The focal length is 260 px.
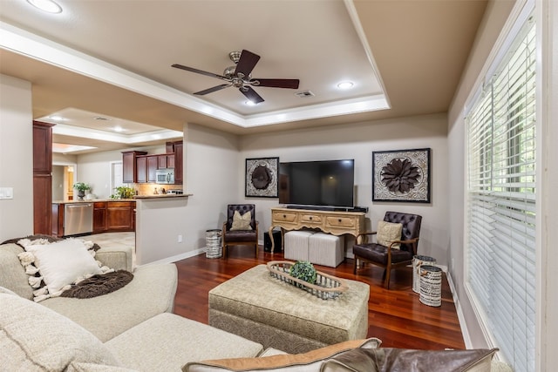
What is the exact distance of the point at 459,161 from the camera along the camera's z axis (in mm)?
2566

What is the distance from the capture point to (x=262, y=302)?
1.90 meters

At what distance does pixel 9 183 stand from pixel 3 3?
1.61 m

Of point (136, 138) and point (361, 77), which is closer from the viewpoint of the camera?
point (361, 77)

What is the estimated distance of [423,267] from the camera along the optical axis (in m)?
2.89

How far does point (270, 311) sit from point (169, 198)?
306cm

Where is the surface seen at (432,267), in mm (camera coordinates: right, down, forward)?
(1704, 912, 2861)

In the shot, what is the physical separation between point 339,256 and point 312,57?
2928mm

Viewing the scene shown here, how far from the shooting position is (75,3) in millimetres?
1930

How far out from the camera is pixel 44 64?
2.40 meters

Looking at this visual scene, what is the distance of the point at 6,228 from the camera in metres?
2.56

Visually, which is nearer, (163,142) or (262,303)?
(262,303)

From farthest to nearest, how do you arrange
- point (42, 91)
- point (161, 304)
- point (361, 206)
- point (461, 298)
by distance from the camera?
point (361, 206), point (42, 91), point (461, 298), point (161, 304)

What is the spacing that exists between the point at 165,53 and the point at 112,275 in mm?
2179

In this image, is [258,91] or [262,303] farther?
[258,91]

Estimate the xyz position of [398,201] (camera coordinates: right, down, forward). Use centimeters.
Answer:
(192, 25, 412)

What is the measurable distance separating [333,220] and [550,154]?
349 cm

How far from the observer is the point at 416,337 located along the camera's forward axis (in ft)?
7.23

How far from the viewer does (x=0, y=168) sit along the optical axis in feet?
8.23

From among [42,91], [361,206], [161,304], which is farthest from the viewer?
[361,206]

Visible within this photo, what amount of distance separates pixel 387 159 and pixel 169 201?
366 cm

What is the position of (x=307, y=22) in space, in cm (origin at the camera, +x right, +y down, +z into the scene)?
(24, -137, 214)

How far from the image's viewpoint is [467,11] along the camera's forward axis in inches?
64.0
